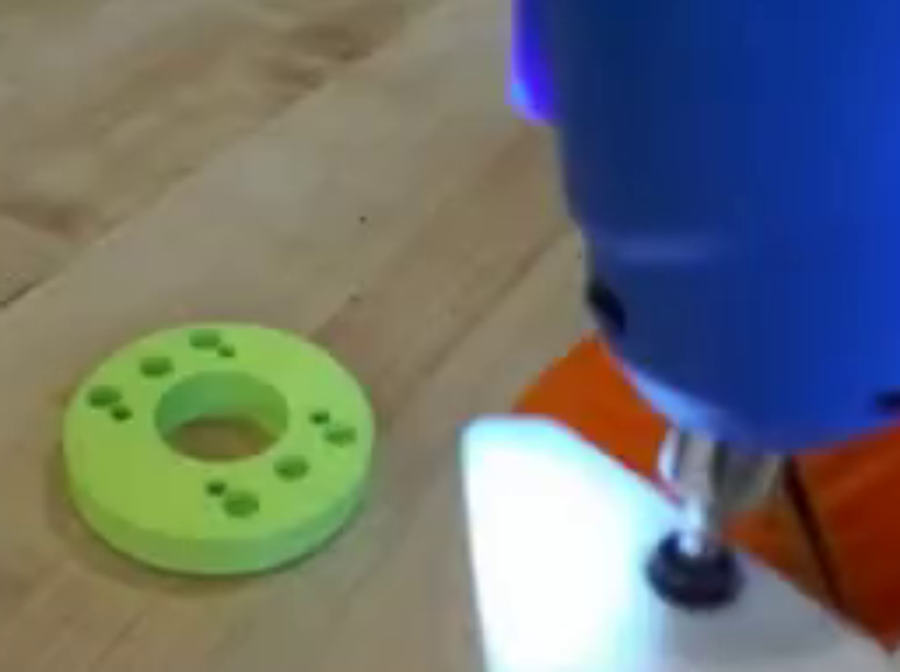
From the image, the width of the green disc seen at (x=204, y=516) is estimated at 8.6 centimeters.
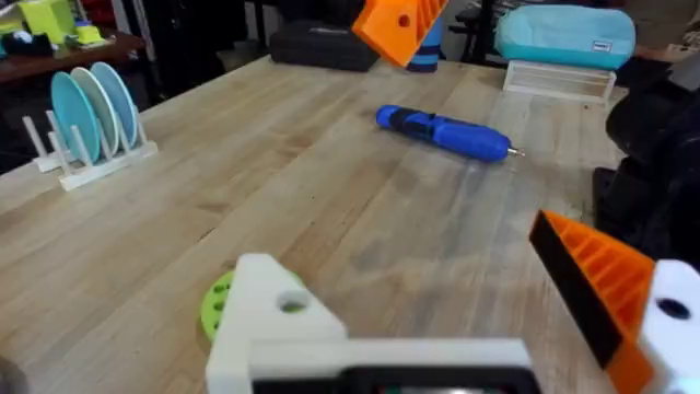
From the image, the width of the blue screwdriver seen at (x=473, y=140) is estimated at 4.3 centimeters.
